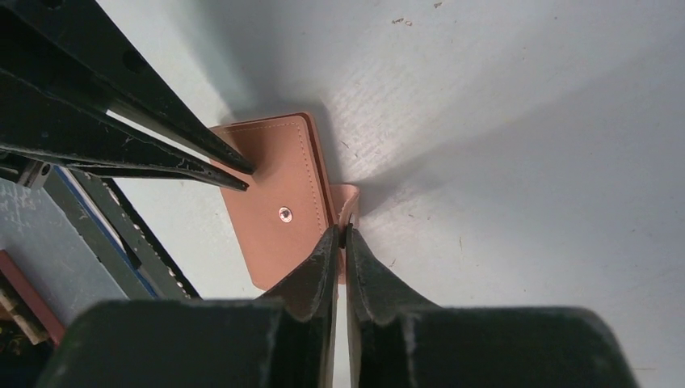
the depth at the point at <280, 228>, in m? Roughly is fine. 0.20 m
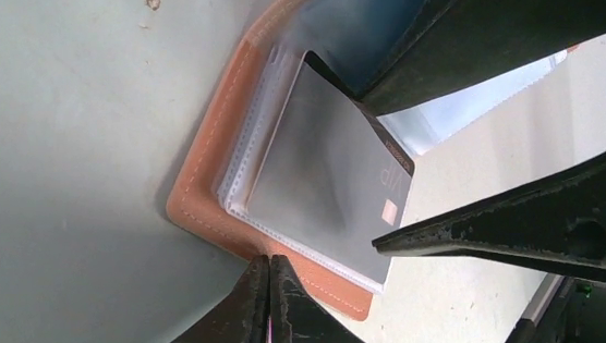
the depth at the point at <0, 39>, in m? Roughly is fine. 0.10 m
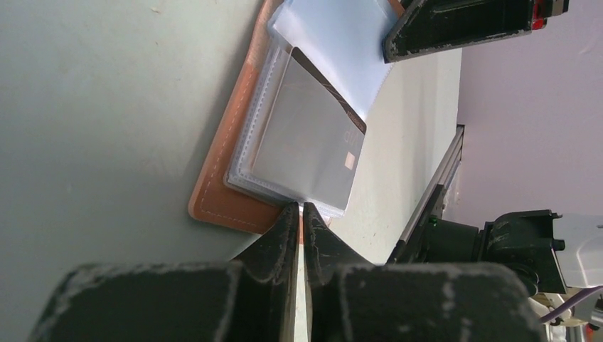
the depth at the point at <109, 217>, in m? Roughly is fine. 0.09 m
